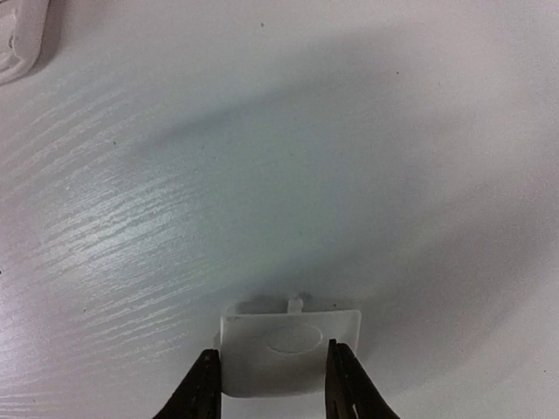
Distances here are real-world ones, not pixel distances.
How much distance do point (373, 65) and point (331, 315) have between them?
86 mm

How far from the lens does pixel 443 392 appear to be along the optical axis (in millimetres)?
119

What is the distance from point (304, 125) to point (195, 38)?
4.4cm

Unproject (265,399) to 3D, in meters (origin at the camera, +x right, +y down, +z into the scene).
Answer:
(-0.003, 0.076, 0.104)

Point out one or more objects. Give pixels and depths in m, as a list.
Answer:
- white battery cover (288,353): 0.091 m

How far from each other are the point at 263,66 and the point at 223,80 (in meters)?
0.013

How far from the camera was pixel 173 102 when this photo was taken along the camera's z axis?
8.3 centimetres

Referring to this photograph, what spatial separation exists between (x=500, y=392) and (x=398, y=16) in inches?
8.58

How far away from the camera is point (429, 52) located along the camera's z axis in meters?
0.090

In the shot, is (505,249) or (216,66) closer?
(216,66)

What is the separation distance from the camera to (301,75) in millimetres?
86

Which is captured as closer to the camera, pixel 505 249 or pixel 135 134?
pixel 135 134

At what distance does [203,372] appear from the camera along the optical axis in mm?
75

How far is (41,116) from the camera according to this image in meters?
0.076

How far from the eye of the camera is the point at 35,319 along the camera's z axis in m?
0.086

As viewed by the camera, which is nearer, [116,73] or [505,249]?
[116,73]

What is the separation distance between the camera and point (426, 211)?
0.326 ft

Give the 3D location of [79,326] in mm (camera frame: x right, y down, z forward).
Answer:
(-72, 43, 89)
